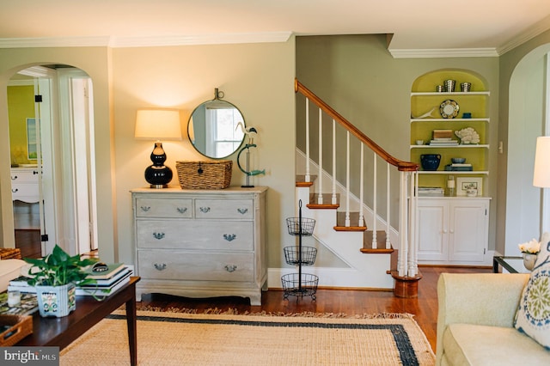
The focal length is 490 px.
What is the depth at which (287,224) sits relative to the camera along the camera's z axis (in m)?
4.29

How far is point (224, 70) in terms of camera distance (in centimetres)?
425

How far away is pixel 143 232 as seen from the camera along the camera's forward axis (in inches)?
157

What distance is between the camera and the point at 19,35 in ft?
13.8

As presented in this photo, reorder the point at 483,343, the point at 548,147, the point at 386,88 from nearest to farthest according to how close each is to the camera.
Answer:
the point at 483,343 → the point at 548,147 → the point at 386,88

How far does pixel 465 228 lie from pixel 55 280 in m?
4.19

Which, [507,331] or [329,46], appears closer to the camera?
[507,331]

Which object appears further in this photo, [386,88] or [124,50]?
[386,88]

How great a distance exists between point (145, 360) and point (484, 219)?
12.2 feet

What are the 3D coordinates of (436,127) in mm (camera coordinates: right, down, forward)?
(1782, -610, 5344)

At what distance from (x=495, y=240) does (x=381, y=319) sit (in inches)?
85.6

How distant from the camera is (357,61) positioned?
5199 millimetres

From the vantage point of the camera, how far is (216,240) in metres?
3.92

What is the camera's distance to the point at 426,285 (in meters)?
4.46

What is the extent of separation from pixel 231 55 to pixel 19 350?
118 inches

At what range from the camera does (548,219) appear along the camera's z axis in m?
4.59

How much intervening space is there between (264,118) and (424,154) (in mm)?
2094

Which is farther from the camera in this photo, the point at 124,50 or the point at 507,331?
the point at 124,50

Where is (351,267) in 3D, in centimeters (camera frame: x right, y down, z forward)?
(68, 76, 434)

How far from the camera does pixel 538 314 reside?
204cm

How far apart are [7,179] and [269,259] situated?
2612 mm

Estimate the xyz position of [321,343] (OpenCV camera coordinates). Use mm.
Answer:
(304, 1040, 3150)

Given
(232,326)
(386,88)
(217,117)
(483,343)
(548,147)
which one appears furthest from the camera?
(386,88)
